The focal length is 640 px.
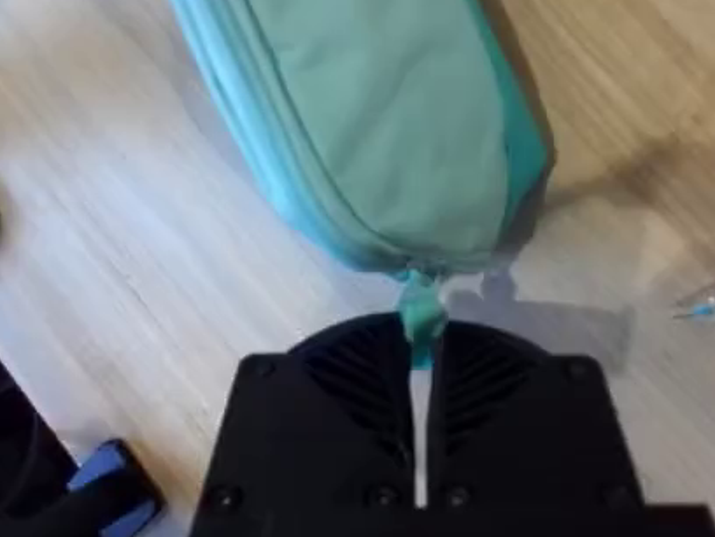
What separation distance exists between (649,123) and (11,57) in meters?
0.31

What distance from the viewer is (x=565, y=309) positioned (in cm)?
23.2

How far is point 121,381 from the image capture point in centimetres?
34.5

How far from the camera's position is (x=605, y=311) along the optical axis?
0.23m

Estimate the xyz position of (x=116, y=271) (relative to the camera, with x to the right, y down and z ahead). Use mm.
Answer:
(-120, 1, 333)

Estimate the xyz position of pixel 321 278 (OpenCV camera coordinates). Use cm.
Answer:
(-1.5, 0.4, 27.8)

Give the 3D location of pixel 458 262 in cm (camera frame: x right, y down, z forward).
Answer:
(3.2, -0.2, 20.4)

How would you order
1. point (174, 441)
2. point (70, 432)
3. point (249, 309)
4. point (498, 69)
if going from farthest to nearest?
point (70, 432), point (174, 441), point (249, 309), point (498, 69)

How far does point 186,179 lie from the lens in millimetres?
303

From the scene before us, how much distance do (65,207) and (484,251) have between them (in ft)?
0.77

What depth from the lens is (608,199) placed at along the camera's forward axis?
8.59 inches

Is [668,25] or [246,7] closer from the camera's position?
[246,7]

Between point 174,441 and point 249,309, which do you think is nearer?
point 249,309

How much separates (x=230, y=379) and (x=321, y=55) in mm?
187

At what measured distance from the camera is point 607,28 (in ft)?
0.69

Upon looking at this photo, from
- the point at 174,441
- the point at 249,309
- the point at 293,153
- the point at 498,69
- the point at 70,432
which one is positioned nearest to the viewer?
the point at 293,153

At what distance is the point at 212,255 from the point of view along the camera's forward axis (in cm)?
30.3

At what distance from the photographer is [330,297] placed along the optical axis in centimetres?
27.8

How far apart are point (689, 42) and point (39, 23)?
0.30 m

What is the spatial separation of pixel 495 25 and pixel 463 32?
4.5cm

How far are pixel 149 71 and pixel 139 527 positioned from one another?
9.03 inches

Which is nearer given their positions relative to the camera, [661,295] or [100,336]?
[661,295]

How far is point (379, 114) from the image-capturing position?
173mm
